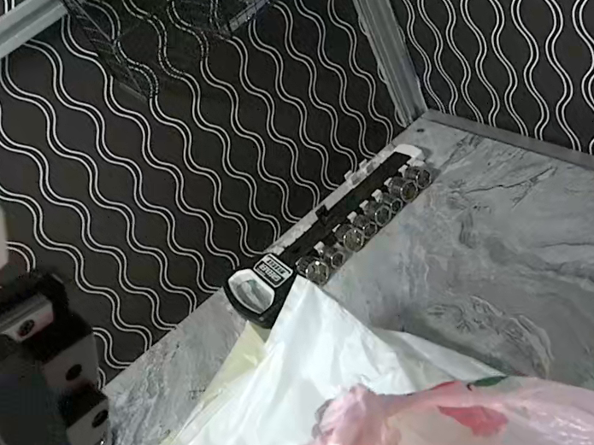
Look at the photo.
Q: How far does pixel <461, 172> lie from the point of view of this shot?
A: 29.4 in
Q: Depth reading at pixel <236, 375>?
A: 23.0 in
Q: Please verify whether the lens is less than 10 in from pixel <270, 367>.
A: no
